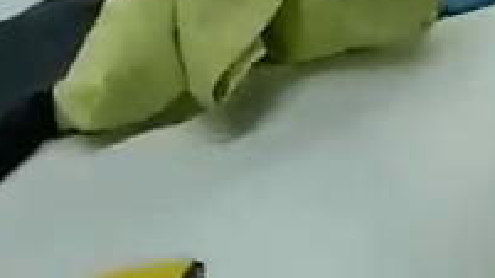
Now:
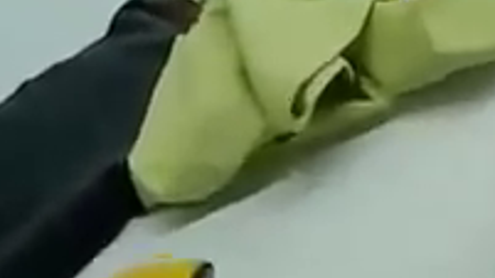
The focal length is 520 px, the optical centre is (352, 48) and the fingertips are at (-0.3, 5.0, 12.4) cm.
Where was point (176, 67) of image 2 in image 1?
[105, 22]
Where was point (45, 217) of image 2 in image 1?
out of view
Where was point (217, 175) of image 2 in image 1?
[139, 113]
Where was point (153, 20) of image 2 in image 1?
out of view
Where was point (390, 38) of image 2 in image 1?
[310, 6]
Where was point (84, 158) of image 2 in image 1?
[15, 96]
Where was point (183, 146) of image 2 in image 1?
[108, 87]
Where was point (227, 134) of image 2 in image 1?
[151, 79]
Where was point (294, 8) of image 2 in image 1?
out of view
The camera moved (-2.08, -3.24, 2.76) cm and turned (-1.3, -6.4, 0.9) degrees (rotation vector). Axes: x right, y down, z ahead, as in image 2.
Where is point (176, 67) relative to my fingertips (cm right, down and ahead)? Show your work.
Match in image 1: (105, 22)
Lens distortion: noticeable, but triangulation still works here
Corrected for the turn = (105, 22) rotated by (1.3, 6.4, -0.9) degrees = (172, 15)
Parallax in y = 15 - 67 = -52 px
Pixels from centre = 15 - 48 = -33 px
Depth = (focal length * move down - pixels from centre * move ahead) / parallax = (520 * (-3.24) - (-33) * 2.76) / (-52) = (-1684.8 - (-91.08)) / (-52) = -1593.72 / (-52) = 30.6 cm
Right of the camera: about -10.8 cm
Down from the camera: about 1.2 cm
From the fingertips = (right, down, depth) - fingertips = (-10.8, 1.2, 30.6) - (-0.3, 5.0, 12.4) = (-10.5, -3.8, 18.2) cm
Between the fingers? no
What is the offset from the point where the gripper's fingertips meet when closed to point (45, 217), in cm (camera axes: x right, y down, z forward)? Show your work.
Match in image 1: out of view, so can't triangulate
Estimated depth: about 19.7 cm
Right of the camera: about -13.9 cm
Down from the camera: about 7.7 cm
From the fingertips = (right, down, depth) - fingertips = (-13.9, 7.7, 19.7) - (-0.3, 5.0, 12.4) = (-13.6, 2.7, 7.3) cm
Between the fingers? no
